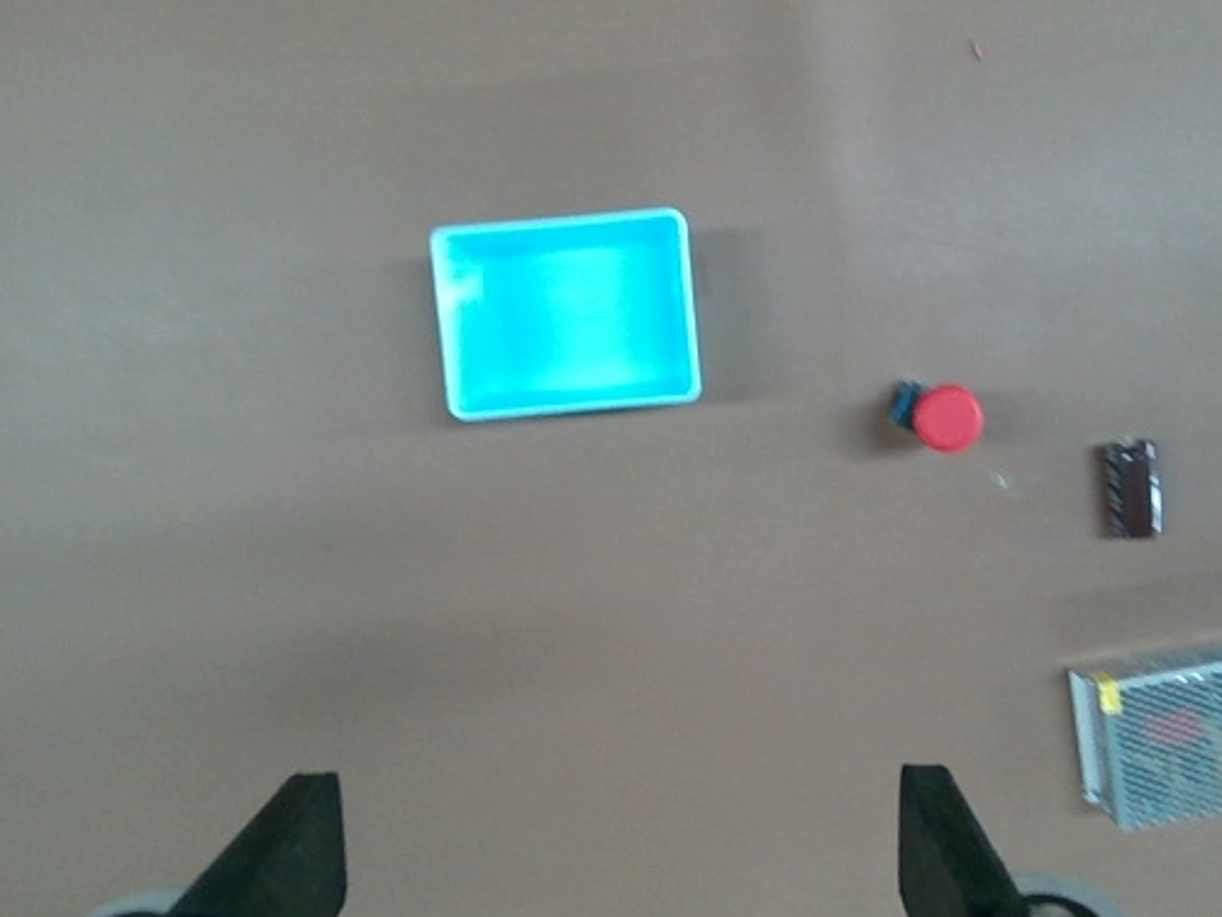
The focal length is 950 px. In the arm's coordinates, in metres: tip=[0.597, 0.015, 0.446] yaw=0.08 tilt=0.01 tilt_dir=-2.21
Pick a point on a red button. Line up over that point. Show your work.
Red button: at (947, 418)
Where the gripper would land: (676, 462)
Error right in the image ≈ 0.156 m
Error up in the image ≈ 0.033 m
Image right, in the arm's axes = (cos(yaw), sin(yaw)) = (cos(0.08), sin(0.08)) = (0.997, 0.080)
Image up, in the arm's axes = (-sin(yaw), cos(yaw)) = (-0.080, 0.997)
Move = error right · image right + error up · image up = 0.156 · (0.997, 0.080) + 0.033 · (-0.080, 0.997) = (0.153, 0.045) m
Goal = tip + move = (0.597, 0.015) + (0.153, 0.045) = (0.750, 0.060) m
Length of the move = √(0.153² + 0.045²) = 0.159 m
Lined up before the move (within 0.02 m)? 0.159 ≥ 0.02, so no
